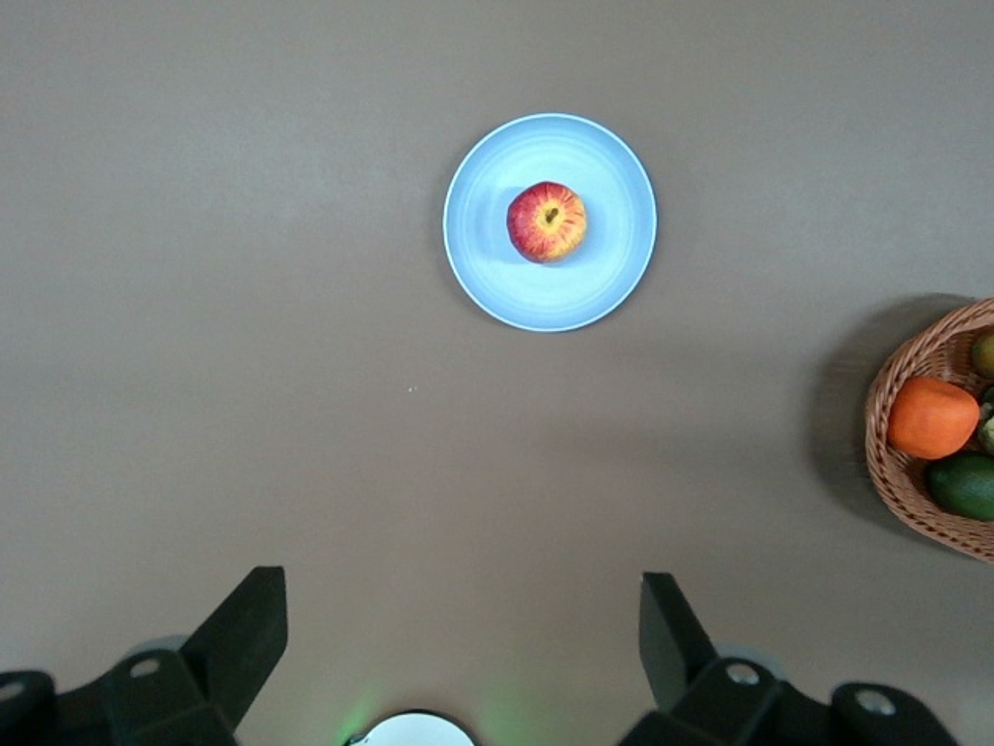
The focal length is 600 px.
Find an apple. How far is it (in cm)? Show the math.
Pixel: (547, 216)
Edges: (509, 234), (584, 209)
Span in pixels = sqrt((584 - 509)**2 + (234 - 209)**2) = 79 px
Physical span ~ 6.8 cm
Depth = focal length * physical span / span in pixels = 600 * 6.8 / 79 = 51.6 cm
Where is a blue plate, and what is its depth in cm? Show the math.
Pixel: (564, 148)
Edges: (501, 318), (598, 125)
Span in pixels = sqrt((598 - 501)**2 + (318 - 125)**2) = 216 px
Physical span ~ 19.8 cm
Depth = focal length * physical span / span in pixels = 600 * 19.8 / 216 = 55.0 cm
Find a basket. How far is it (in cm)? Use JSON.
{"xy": [937, 353], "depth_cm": 58.3}
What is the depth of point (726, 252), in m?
0.589
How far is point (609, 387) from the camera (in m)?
0.619
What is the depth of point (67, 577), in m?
0.680
